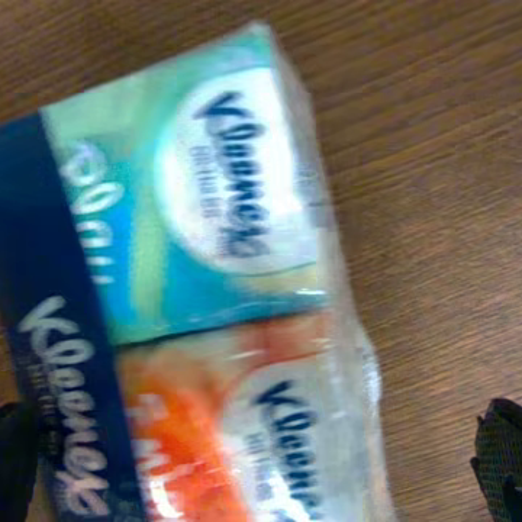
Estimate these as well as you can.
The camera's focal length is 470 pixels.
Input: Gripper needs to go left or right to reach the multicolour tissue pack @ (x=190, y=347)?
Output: left
